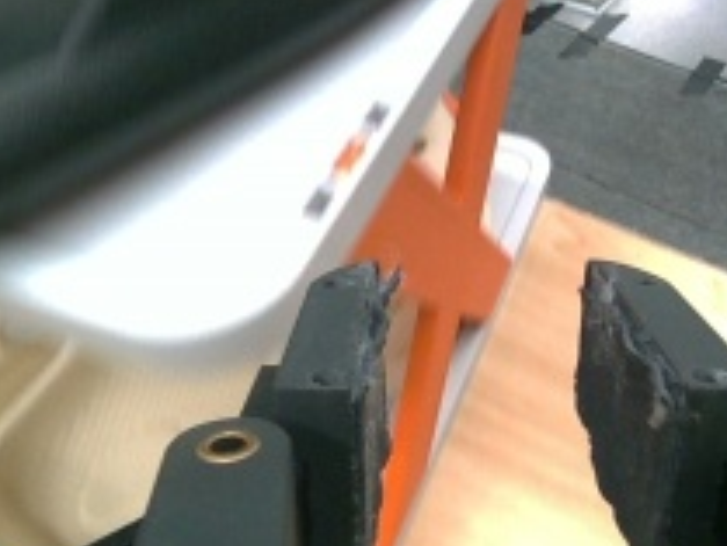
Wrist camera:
Which is the more faraway one, pixel [561, 67] or the top shelf near [248, 199]? Reply in plain English.
From the camera's viewpoint, the farther of pixel [561, 67] and the top shelf near [248, 199] is pixel [561, 67].
Which is the more faraway one, pixel [707, 151] or pixel [186, 512]? Reply in plain English.
From the camera's viewpoint, the farther of pixel [707, 151] and pixel [186, 512] is pixel [707, 151].
Which is the more faraway one, pixel [478, 300] or pixel [189, 453]? Reply in plain English.
From the camera's viewpoint, the farther of pixel [478, 300] and pixel [189, 453] is pixel [478, 300].
pixel [276, 471] further than 30 millimeters from cam
yes
